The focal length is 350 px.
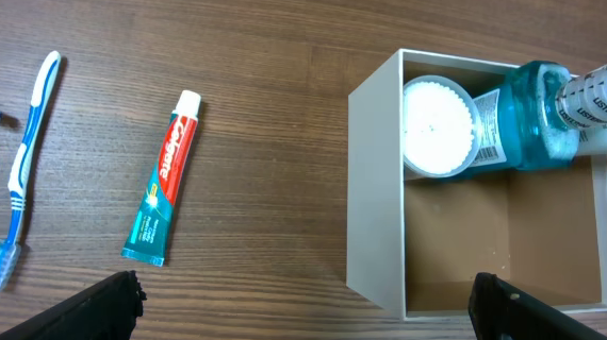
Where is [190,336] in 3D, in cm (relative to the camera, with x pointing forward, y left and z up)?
(28.4, 9.3, -13.7)

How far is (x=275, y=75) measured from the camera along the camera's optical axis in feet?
1.069

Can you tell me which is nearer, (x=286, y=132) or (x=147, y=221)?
(x=147, y=221)

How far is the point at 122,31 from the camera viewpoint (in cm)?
30.0

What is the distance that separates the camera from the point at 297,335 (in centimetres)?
30.3

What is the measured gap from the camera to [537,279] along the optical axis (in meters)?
0.326

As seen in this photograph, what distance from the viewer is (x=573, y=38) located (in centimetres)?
41.6

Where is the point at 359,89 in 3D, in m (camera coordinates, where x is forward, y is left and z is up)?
(0.311, -0.050, 0.073)

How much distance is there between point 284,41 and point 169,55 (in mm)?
106

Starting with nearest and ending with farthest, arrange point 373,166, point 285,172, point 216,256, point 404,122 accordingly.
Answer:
point 404,122 → point 373,166 → point 216,256 → point 285,172

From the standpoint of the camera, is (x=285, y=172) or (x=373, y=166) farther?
(x=285, y=172)

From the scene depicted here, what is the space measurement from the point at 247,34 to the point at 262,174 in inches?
5.26

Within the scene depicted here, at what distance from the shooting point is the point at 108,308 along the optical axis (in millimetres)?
82

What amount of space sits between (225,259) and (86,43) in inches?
8.63

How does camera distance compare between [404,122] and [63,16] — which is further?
[63,16]

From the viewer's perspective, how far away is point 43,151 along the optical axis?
27.5 cm

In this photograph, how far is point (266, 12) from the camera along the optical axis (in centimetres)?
33.1

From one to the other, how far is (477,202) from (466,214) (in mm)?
18

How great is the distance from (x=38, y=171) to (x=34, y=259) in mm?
68

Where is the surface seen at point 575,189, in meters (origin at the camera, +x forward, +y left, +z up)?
(0.291, -0.233, -0.017)

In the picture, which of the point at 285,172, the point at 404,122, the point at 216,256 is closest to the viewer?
the point at 404,122

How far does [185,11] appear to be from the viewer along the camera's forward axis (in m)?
0.314

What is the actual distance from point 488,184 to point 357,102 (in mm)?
172
